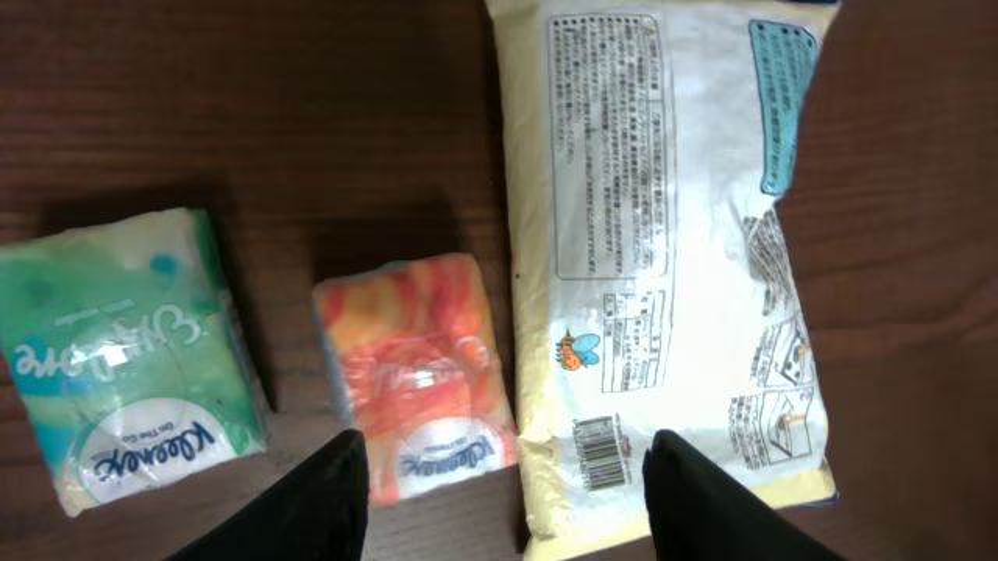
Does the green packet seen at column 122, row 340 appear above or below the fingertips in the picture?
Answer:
Above
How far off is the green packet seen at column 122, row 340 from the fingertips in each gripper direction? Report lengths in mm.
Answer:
Left by 99 millimeters, then up by 1 millimeter, then forward by 40 millimeters
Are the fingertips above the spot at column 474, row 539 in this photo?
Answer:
Yes
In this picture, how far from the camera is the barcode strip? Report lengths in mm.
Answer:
183 millimeters
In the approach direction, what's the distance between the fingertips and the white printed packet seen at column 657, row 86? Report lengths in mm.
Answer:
92 millimeters
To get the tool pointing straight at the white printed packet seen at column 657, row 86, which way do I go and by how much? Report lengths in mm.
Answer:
Right by 47 millimeters, then up by 58 millimeters
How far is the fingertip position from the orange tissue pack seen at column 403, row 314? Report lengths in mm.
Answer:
69 millimeters
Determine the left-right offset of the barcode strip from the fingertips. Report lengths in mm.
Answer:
Right by 34 millimeters
